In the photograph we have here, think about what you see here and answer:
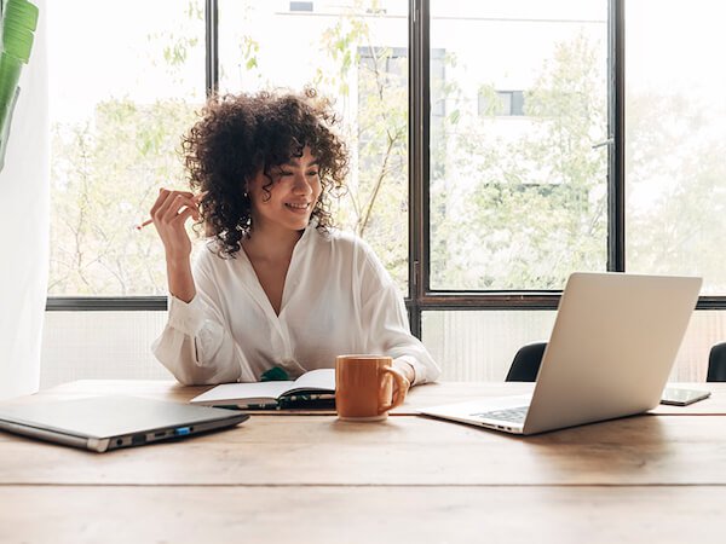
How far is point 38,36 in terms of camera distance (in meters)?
2.83

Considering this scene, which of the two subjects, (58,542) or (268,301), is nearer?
(58,542)

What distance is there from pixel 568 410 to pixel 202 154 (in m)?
1.51

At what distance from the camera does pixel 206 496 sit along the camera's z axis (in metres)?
0.79

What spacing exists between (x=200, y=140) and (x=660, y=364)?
1.54 metres

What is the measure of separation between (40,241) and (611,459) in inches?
94.5

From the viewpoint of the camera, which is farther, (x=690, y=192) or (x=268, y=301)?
(x=690, y=192)

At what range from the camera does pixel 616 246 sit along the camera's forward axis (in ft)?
10.3

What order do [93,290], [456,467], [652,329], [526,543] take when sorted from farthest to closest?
1. [93,290]
2. [652,329]
3. [456,467]
4. [526,543]

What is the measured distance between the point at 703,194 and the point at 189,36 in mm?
2178

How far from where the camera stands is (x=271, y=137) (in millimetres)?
2191

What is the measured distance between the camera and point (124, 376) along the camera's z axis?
3.10 meters

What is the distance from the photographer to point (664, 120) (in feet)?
10.4

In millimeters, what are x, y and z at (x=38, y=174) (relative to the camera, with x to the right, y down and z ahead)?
(-1173, -352, 2818)

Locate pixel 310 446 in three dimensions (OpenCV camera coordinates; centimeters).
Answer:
(-7, 23, 104)

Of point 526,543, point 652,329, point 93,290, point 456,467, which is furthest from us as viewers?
point 93,290

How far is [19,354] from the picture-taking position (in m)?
2.78

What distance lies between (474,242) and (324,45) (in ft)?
3.27

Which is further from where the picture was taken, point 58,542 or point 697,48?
point 697,48

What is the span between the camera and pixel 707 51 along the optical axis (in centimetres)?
321

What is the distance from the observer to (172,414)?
3.79 ft

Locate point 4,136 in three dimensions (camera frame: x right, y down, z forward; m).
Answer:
(-1.21, -0.46, 2.64)

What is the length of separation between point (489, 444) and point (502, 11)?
8.34ft
